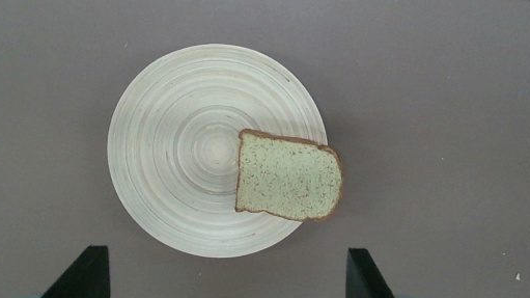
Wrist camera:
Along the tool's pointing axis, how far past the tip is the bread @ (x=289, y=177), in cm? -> 36.3 cm.
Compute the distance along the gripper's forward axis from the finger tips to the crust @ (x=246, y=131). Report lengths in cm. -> 38.6 cm.
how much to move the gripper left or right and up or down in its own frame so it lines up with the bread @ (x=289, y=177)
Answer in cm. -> 5.5 cm right and 6.6 cm down.
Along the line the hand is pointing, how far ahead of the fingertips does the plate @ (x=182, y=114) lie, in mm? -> 395 mm.
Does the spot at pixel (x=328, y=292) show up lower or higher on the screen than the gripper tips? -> Lower.
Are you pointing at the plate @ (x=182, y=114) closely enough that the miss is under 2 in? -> No.
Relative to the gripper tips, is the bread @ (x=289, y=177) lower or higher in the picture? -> Higher.
